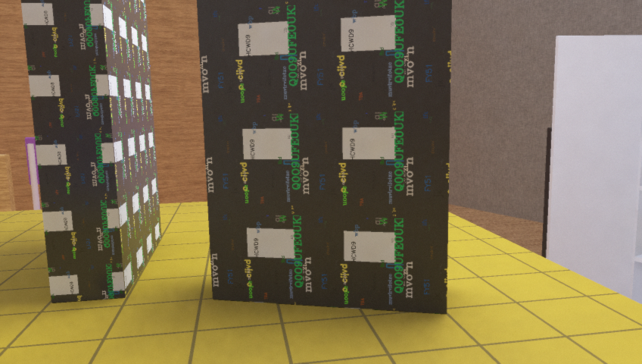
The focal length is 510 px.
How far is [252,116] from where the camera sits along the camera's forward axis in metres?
0.372

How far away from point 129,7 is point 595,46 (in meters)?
1.463

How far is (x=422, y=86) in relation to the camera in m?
0.344

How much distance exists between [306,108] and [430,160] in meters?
0.094

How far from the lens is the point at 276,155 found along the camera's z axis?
373mm

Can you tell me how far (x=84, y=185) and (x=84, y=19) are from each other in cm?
12.4

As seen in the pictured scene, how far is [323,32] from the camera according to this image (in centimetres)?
35.3

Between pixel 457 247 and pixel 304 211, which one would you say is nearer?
pixel 304 211

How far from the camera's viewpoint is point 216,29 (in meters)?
0.368

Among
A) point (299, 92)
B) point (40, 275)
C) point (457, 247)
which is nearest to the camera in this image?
point (299, 92)

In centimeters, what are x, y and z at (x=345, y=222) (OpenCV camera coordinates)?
(1.8, 2.9, 36.9)

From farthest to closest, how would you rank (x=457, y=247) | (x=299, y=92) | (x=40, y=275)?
1. (x=457, y=247)
2. (x=40, y=275)
3. (x=299, y=92)

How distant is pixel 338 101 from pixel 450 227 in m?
0.325

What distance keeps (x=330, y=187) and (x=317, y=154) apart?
0.084 feet

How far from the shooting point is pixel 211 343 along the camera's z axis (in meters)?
0.327

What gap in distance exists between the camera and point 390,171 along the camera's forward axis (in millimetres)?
357

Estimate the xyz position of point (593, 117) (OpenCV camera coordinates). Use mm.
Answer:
(830, -194, 1548)

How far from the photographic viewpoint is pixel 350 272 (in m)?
0.374

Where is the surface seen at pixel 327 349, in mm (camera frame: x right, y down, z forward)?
(4, 104, 315)

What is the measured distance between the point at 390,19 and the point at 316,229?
15.6 cm

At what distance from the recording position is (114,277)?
405 mm

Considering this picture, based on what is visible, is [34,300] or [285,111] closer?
[285,111]
